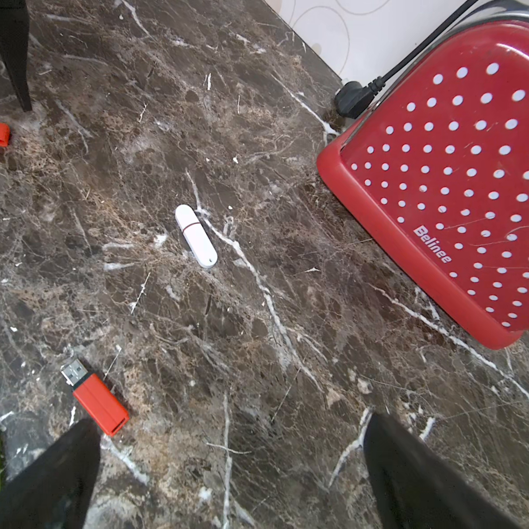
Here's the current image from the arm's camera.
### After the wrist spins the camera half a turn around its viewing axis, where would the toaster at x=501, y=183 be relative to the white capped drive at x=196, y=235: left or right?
left

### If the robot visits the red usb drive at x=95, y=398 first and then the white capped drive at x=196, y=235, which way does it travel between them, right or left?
right

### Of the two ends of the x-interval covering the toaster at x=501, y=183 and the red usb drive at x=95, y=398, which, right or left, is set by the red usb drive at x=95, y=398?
left

